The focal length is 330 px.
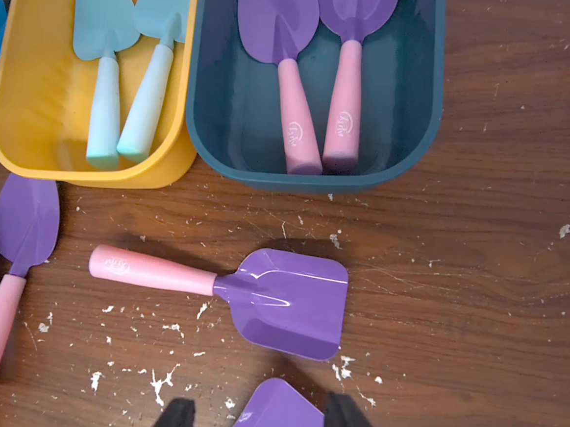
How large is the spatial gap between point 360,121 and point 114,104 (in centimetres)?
21.5

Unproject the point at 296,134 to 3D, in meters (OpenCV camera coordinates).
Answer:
(0.007, -0.056, 0.259)

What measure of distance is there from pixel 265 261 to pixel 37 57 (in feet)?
0.892

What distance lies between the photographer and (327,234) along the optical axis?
0.277 metres

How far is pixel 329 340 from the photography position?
24.2cm

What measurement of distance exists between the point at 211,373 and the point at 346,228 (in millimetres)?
155

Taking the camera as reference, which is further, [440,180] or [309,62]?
[309,62]

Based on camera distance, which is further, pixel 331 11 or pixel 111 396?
pixel 331 11

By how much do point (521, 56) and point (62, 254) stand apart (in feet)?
1.396

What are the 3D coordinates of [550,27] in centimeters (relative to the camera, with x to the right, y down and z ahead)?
(21.0, -13.9, 30.1)

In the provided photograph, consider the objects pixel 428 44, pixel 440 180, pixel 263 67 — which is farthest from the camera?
pixel 263 67

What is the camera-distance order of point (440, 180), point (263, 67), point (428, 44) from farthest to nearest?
point (263, 67) → point (440, 180) → point (428, 44)

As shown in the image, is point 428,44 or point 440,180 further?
point 440,180

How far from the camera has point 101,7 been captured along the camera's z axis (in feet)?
1.022

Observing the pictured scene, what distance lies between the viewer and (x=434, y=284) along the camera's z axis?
0.264 metres

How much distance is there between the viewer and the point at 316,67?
0.990 ft

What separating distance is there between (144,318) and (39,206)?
146mm

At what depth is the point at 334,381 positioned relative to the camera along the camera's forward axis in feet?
0.827

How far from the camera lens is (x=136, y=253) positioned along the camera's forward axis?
26.1 centimetres

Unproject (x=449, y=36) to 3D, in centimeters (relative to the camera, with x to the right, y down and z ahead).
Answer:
(13.5, -13.8, 30.5)

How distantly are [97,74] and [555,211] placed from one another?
0.392 metres

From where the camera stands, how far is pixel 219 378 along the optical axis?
0.256 m

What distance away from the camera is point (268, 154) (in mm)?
288
